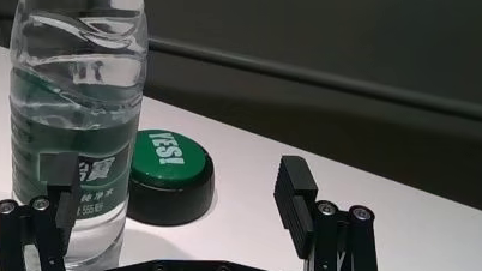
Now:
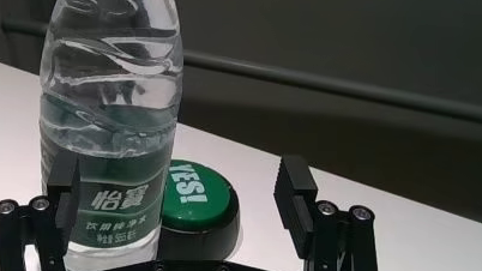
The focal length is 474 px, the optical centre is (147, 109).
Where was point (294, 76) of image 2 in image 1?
[275, 66]
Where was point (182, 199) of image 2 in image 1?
[161, 161]
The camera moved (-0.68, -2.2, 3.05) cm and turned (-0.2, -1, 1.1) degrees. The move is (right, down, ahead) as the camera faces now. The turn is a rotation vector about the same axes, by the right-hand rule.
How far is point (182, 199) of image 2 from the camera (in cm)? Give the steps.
In image 1: (161, 161)
Lens distortion: small
Corrected for the turn = (161, 161) rotated by (0.2, 1, -1.1) degrees = (170, 159)
Shift in y = 159 - 199 = -40 px
Pixels from centre = 159 - 109 = 50 px
Depth = (focal length · move down - pixels from centre · move ahead) / shift = (474 · (-2.2) - 50 · 3.05) / (-40) = (-1042.8 - 152.5) / (-40) = -1195.3 / (-40) = 29.9 cm
